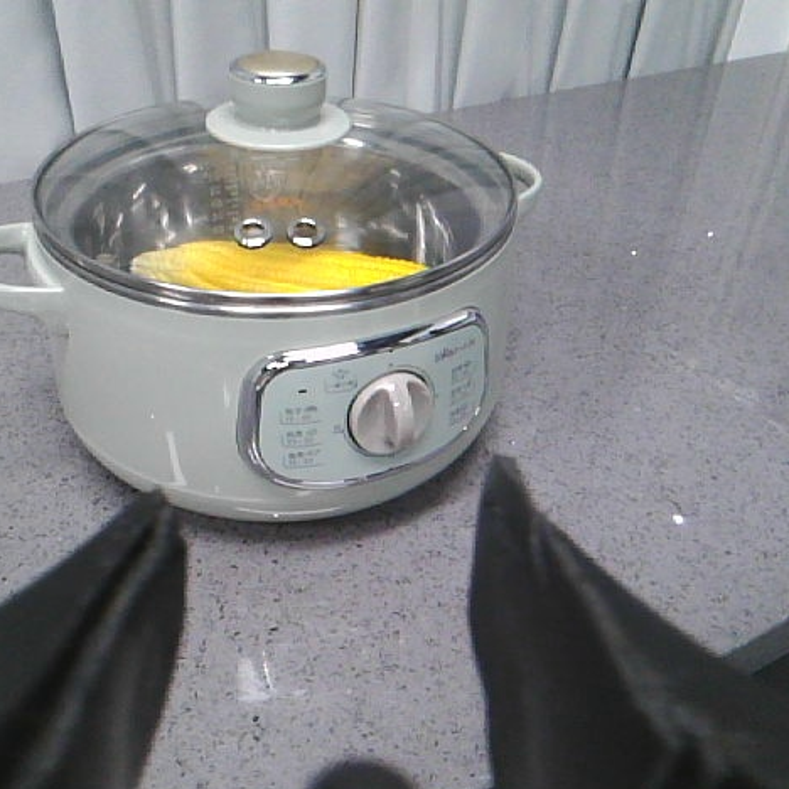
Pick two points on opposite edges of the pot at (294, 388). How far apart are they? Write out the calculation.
True size: about 25.0 cm
Opposite edges: (35, 181), (494, 403)
Size in pixels = sqrt((494 - 35)^2 + (403 - 181)^2) = 510 px
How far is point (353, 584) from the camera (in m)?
0.383
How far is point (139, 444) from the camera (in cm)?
37.3
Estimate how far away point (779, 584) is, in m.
0.389
